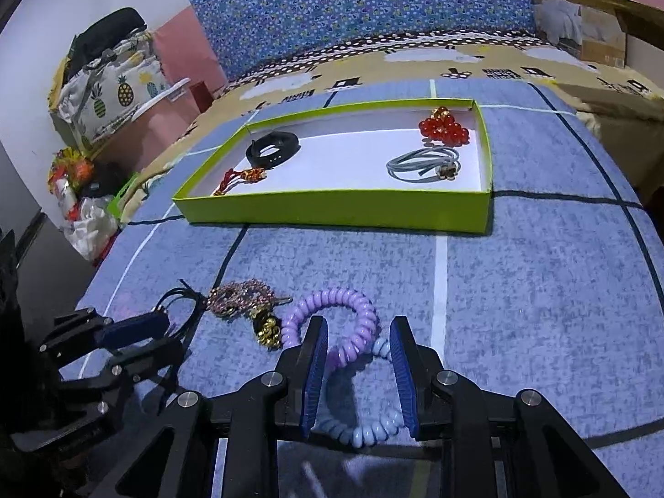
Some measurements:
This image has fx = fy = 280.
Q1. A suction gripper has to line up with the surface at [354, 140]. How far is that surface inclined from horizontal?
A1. 1 deg.

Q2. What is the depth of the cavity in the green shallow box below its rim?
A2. 3.1 cm.

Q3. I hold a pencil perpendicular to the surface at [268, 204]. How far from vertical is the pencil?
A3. 88 deg.

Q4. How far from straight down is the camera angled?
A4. 45 deg.

